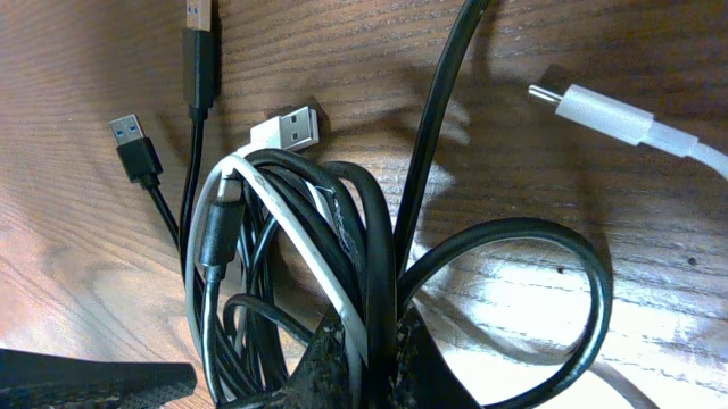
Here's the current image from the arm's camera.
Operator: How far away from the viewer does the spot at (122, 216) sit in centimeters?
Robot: 22.9 cm.
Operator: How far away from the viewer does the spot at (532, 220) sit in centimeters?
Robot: 8.9 cm.
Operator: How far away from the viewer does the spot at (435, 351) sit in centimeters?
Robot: 6.7 cm.
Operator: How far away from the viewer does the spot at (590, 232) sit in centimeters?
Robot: 8.8 cm.
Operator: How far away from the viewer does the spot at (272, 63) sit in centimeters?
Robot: 12.6 cm.
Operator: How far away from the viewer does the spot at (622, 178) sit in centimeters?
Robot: 8.1 cm.
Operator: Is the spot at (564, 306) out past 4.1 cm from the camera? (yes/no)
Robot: Yes.
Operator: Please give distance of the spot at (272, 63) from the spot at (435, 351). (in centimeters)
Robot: 10.5 cm.
